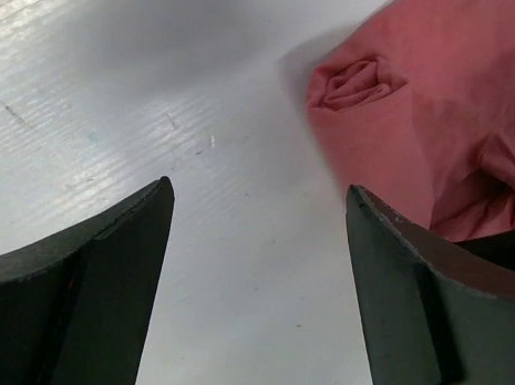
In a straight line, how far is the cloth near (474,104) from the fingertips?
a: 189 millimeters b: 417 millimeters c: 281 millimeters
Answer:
a
